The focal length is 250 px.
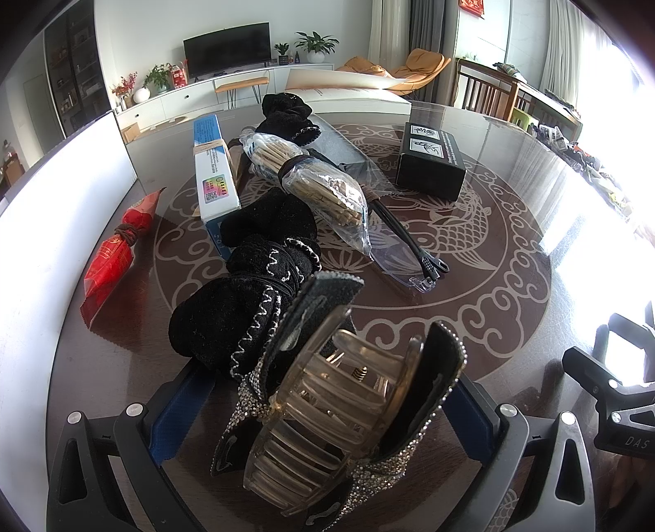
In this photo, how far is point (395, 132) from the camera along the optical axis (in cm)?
28.3

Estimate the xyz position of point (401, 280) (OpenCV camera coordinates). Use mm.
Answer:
(41, 8, 135)

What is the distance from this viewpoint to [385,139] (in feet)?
0.86

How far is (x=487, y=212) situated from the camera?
0.18 metres

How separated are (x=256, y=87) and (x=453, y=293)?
2.69m

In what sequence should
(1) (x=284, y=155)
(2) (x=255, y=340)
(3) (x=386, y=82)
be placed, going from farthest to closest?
1. (3) (x=386, y=82)
2. (1) (x=284, y=155)
3. (2) (x=255, y=340)

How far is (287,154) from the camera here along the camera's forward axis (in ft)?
0.52

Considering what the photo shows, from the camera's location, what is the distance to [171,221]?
0.17 m

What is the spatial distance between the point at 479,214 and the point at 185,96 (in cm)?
283.6

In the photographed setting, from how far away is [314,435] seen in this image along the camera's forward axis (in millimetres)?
60

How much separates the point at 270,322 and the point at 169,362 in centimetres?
6.7

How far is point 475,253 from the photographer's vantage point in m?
0.15

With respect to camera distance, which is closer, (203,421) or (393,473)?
(393,473)

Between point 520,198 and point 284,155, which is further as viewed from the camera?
point 520,198

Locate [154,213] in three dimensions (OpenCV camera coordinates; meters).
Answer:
(-0.132, -0.043, 0.159)

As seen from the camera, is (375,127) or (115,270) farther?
(375,127)

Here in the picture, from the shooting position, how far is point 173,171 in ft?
0.72

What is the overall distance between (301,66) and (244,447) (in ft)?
9.39

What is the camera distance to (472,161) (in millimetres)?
252

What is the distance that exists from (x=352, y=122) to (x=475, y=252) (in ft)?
0.80

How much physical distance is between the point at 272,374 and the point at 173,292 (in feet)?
0.31

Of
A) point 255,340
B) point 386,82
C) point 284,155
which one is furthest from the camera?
point 386,82

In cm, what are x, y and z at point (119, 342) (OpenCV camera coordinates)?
(-11.8, 4.1, 10.2)
